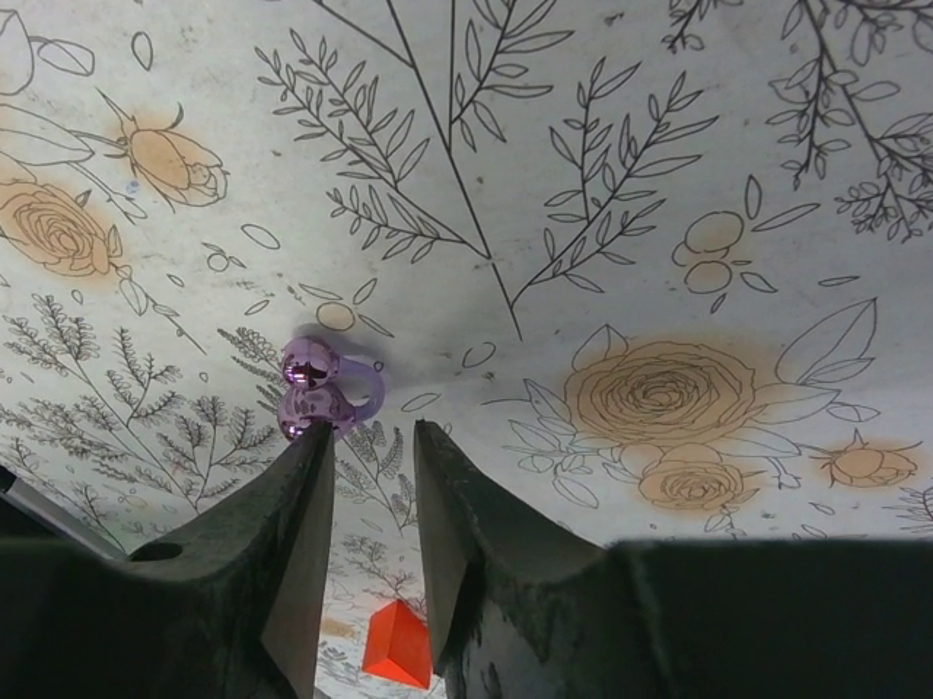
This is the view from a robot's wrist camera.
**Question:** Please say distance from gripper finger tip until the purple earbud @ [312, 364]. I need it in m. Leave out the unit.
**Answer:** 0.022

